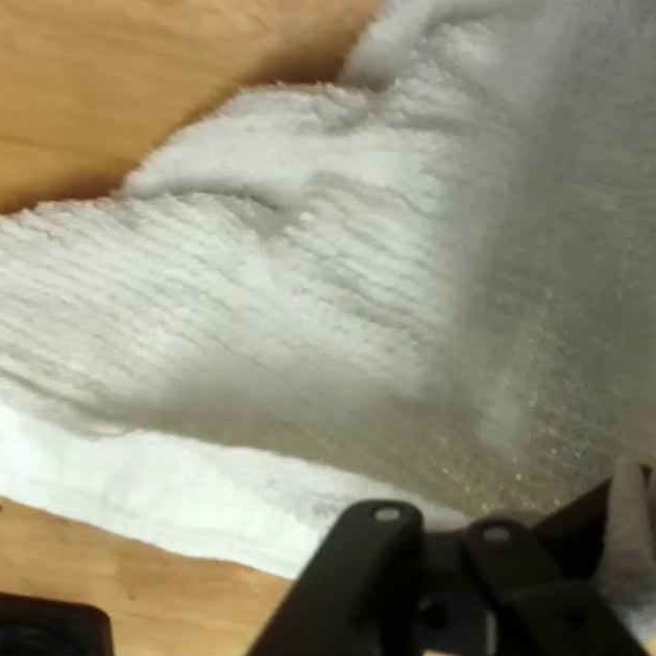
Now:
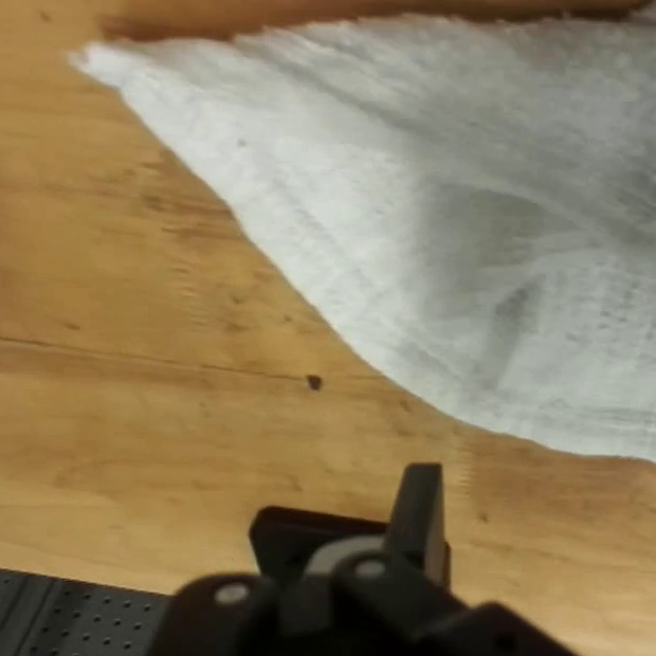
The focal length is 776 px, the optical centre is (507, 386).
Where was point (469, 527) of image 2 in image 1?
[122, 604]
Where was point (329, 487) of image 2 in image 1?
[11, 575]
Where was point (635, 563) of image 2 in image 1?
[247, 628]
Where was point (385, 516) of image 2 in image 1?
[54, 597]
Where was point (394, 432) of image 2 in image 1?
[58, 540]
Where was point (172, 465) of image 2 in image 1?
out of view
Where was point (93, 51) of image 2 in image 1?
out of view
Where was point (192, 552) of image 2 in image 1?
out of view
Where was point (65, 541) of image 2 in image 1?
out of view
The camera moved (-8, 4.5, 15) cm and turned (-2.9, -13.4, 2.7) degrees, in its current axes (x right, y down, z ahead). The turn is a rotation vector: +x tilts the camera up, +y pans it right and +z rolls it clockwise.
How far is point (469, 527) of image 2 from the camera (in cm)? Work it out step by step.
Same point in image 1: (122, 604)
Lens distortion: small
Corrected for the turn = (122, 604) rotated by (2.9, 13.4, -2.7) degrees = (340, 559)
Disparity in x = 340 − 469 = -129 px
Pixels from centre = 340 − 507 = -167 px
Depth = (focal length × move right − pixels from centre × move ahead) ÷ disparity = (776 × (-8) − (-167) × 15) ÷ (-129) = (-6208 − (-2505)) ÷ (-129) = -3703 ÷ (-129) = 28.7 cm
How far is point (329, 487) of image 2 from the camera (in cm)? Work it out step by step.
Same point in image 1: (11, 575)
Lens distortion: small
Corrected for the turn = (11, 575) rotated by (2.9, 13.4, -2.7) degrees = (248, 532)
Disparity in x = 248 − 329 = -81 px
Pixels from centre = 248 − 507 = -259 px
Depth = (focal length × move right − pixels from centre × move ahead) ÷ disparity = (776 × (-8) − (-259) × 15) ÷ (-81) = (-6208 − (-3885)) ÷ (-81) = -2323 ÷ (-81) = 28.7 cm
